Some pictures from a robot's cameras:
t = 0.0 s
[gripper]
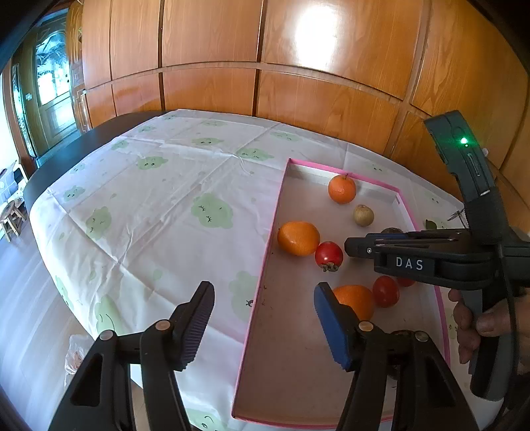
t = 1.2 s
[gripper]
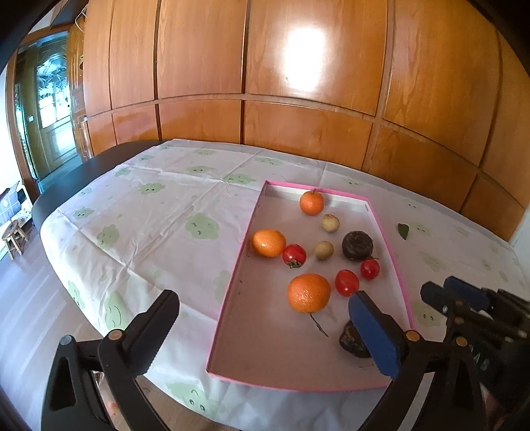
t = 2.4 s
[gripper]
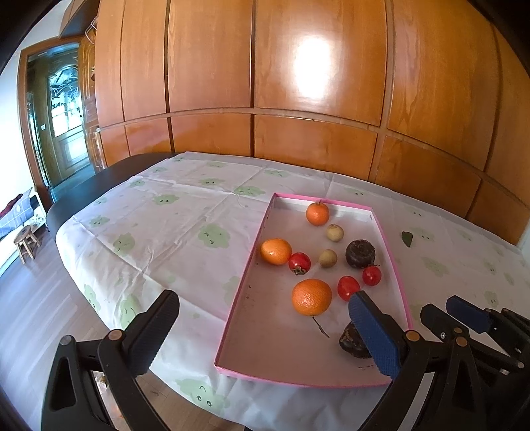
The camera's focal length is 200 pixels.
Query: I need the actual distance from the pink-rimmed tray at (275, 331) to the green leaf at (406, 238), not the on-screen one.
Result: 300 millimeters
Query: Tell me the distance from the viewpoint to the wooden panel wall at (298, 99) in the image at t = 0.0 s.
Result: 444 millimeters
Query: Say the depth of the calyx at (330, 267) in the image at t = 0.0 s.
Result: 177 millimeters
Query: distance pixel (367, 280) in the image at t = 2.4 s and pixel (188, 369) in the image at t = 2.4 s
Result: 231 millimeters
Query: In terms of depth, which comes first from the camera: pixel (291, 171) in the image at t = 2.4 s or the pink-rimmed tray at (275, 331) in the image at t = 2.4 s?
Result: the pink-rimmed tray at (275, 331) in the image at t = 2.4 s
